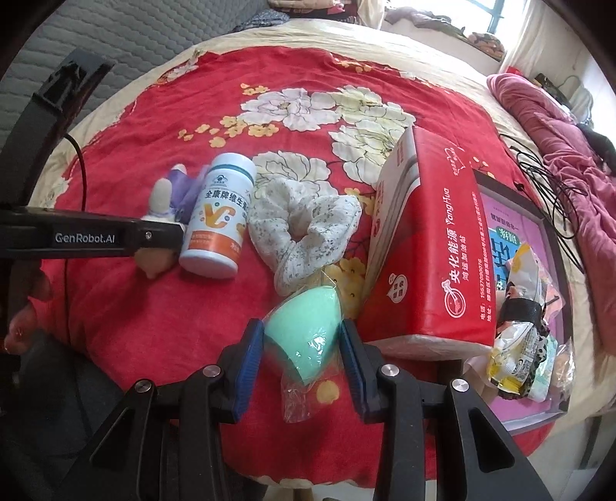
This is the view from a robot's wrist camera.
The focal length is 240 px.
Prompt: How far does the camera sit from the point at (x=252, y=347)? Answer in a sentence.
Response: That's 9.6 centimeters.

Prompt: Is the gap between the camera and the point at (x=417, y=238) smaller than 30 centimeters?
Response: yes

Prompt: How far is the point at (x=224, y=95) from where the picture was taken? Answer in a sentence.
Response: I'd say 33.5 centimeters.

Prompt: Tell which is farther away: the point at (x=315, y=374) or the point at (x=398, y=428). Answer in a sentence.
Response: The point at (x=315, y=374) sits farther back.

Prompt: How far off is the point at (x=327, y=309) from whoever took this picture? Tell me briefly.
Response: Estimated at 12.0 centimeters.

